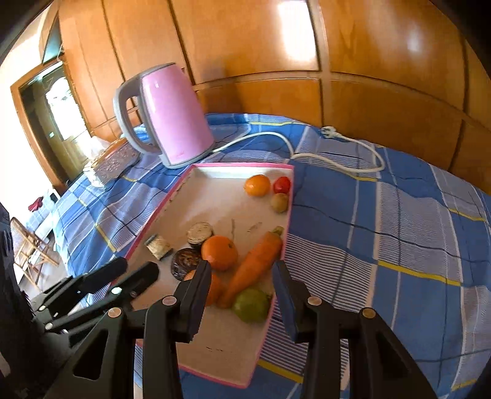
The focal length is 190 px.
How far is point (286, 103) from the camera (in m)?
0.402
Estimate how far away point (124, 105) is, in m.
0.266
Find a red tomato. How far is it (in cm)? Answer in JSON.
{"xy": [281, 184], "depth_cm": 26.1}
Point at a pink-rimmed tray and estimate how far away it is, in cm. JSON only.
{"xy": [269, 310], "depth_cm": 14.7}
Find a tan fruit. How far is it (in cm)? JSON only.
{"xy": [280, 202], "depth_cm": 24.7}
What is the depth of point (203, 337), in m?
0.156
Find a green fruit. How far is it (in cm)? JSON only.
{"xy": [251, 304], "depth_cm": 15.1}
